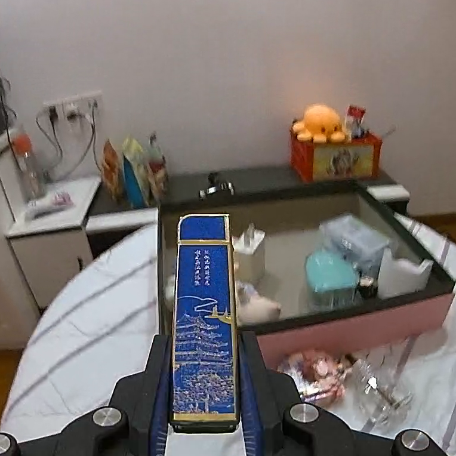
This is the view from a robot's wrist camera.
(1) Which is further off, the bed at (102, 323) or the tray?
Solution: The bed lies farther out.
(2) How wide does the hand have to open to take the blue lacquered case (cm)?
Solution: I'd say 1.9 centimeters.
(3) How far from the camera would you say the blue lacquered case is (cm)?
Solution: Estimated at 11.1 centimeters.
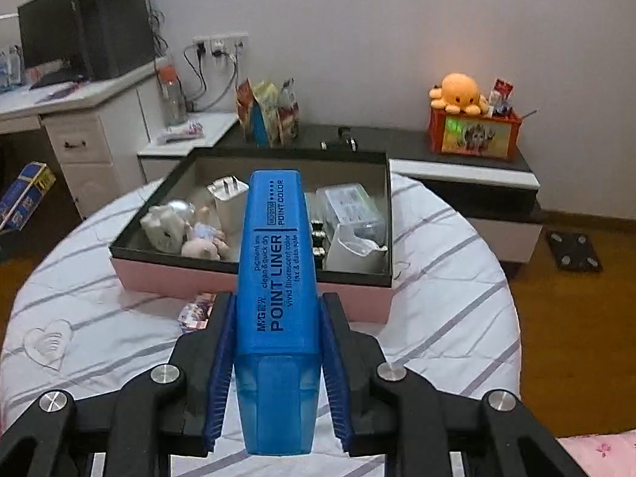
(4) Which is further off, the pink-sided tray or the blue highlighter?
Solution: The pink-sided tray lies farther out.
(5) How wide does the hand have to open to take the blue highlighter (cm)?
Solution: I'd say 2.5 centimeters.
(6) How far from the camera would you say the case is (cm)?
Solution: Estimated at 20.0 centimeters.
